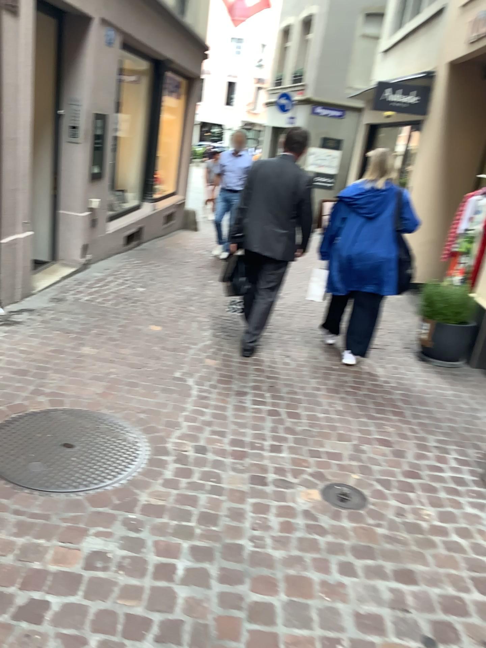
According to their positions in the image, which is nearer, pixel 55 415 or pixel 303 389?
pixel 55 415

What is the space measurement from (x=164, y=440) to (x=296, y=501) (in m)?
0.73

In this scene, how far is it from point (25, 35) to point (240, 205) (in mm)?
1868

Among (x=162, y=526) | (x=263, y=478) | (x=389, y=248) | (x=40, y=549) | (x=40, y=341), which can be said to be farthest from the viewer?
(x=389, y=248)

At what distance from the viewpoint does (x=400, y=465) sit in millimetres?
2711

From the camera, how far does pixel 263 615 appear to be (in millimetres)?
1674

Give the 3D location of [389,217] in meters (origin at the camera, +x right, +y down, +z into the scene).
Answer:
(1.04, -0.70, 3.77)

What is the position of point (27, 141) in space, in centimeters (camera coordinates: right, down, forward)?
(-162, -132, 405)

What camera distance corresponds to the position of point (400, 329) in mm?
4855

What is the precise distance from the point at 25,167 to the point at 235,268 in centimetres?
177

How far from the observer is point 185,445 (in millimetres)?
2629

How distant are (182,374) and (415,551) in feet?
6.08

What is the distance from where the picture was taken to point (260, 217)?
12.5 feet

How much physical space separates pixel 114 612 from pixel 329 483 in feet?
3.88

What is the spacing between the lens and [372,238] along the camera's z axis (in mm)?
3854

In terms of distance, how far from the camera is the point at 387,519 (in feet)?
7.38

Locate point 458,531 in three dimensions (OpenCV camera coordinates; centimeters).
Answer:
(89, 88, 221)

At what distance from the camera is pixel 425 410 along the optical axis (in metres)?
3.47

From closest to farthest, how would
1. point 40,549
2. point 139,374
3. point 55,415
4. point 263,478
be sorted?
point 40,549 < point 263,478 < point 55,415 < point 139,374

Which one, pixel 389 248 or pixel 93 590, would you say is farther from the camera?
pixel 389 248

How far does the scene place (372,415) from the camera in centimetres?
329

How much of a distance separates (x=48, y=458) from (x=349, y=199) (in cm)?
270

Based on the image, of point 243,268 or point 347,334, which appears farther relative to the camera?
point 347,334
